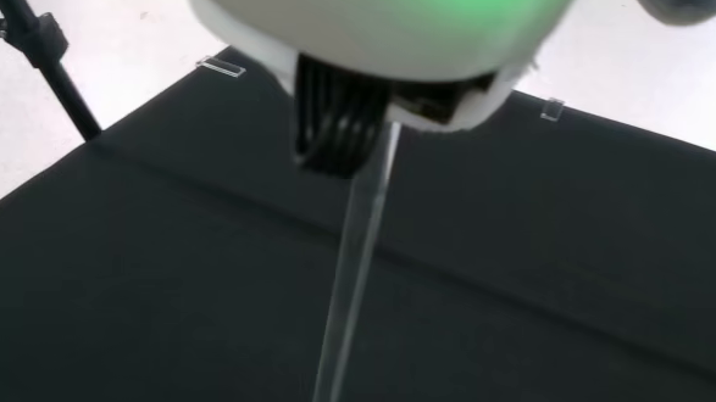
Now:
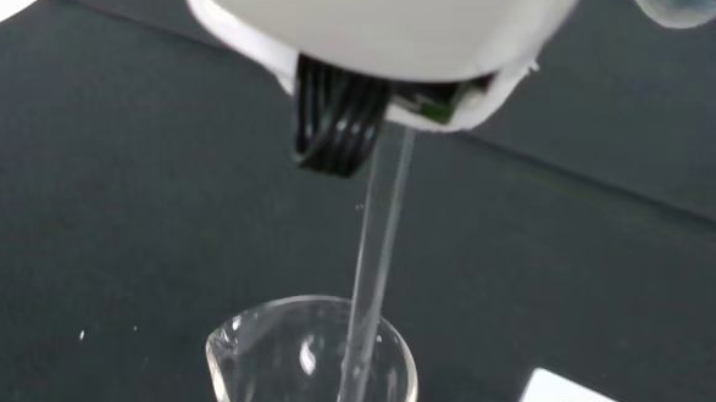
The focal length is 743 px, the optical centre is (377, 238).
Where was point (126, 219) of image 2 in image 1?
[159, 360]
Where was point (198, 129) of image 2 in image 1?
[221, 273]
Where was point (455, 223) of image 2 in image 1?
[448, 361]
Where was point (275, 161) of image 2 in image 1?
[289, 302]
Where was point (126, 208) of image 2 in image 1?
[159, 350]
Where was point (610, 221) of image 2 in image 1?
[585, 359]
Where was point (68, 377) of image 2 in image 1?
out of view
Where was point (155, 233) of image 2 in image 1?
[184, 373]
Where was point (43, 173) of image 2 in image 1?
[86, 317]
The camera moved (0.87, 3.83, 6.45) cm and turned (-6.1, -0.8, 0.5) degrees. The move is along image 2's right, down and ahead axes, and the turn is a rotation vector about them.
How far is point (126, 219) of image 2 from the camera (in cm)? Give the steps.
Match in image 1: (159, 360)
Lens distortion: small
With the camera's turn undone = (159, 360) rotated by (6.1, 0.8, -0.5) degrees = (173, 281)
Disparity in y = 281 - 219 = 62 px
Pixels from centre = 281 - 238 = 43 px
Depth = (focal length · move down - pixels from centre · move ahead) / disparity = (743 · 3.83 - 43 · 6.45) / 62 = (2845.69 - 277.35) / 62 = 2568.34 / 62 = 41.4 cm
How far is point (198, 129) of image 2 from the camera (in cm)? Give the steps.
Match in image 1: (221, 273)
Lens distortion: small
With the camera's turn undone = (221, 273) rotated by (6.1, 0.8, -0.5) degrees = (232, 195)
Disparity in y = 195 - 129 = 66 px
Pixels from centre = 195 - 238 = -43 px
Depth = (focal length · move down - pixels from centre · move ahead) / disparity = (743 · 3.83 - (-43) · 6.45) / 66 = (2845.69 - (-277.35)) / 66 = 3123.04 / 66 = 47.3 cm
